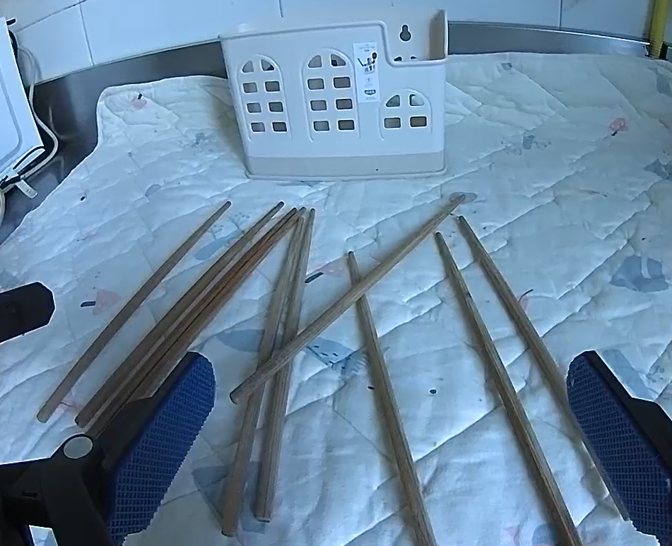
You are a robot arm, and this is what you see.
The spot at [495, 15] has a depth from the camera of 15.9 in.
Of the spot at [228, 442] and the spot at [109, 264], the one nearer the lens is the spot at [228, 442].
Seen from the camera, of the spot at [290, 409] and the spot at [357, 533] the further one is the spot at [290, 409].
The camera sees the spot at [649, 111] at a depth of 15.3 in.
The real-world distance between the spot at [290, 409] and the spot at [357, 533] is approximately 3.0 in.
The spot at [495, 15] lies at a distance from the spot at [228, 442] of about 19.0 in.
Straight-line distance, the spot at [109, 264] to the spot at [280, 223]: 6.1 in.
